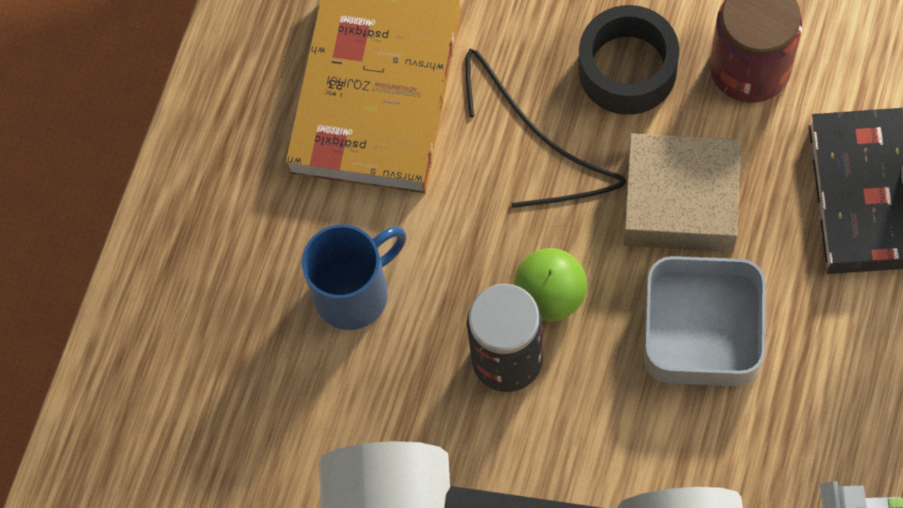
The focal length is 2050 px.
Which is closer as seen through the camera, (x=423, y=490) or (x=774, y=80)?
(x=423, y=490)

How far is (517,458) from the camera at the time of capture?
200.8 centimetres

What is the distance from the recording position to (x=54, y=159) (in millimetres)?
3124

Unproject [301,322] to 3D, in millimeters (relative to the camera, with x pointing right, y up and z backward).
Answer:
(-151, -69, -2066)

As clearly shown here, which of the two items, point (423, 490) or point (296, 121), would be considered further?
point (296, 121)

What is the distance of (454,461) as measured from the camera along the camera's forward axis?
6.594 feet

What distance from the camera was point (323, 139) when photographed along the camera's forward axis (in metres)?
2.098

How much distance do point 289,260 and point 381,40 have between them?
0.821 ft

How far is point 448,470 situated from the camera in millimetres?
1602

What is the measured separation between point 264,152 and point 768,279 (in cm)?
53.5

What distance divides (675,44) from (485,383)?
15.77 inches

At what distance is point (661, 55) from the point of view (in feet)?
7.024

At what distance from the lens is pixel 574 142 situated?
2117mm

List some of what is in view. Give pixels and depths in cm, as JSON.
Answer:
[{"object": "jar", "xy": [505, 337], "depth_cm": 190.4}, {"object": "box", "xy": [682, 192], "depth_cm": 204.1}]

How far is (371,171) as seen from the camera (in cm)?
208.3

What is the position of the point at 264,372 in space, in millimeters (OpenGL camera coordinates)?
(-187, -118, -2051)

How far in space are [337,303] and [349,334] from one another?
0.084 metres
